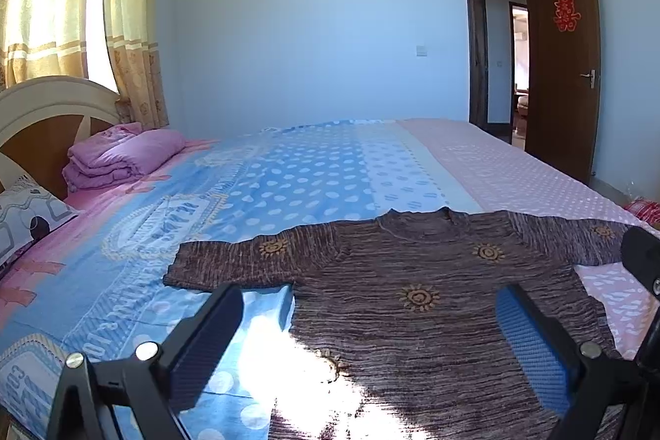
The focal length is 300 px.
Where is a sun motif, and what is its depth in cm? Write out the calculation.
Pixel: (416, 295)
Endpoints: (400, 297), (439, 297)
Span in pixels = 439 - 400 = 39 px
True span ~ 5.1 cm
Distance from the camera = focal length * true span / span in pixels = 300 * 5.1 / 39 = 39.2 cm
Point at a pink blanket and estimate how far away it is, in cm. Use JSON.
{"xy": [124, 153], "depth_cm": 92.9}
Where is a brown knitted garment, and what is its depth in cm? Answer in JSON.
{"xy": [419, 408], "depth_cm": 24.4}
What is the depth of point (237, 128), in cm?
236.0
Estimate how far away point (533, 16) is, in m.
2.255
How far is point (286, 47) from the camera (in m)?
2.170
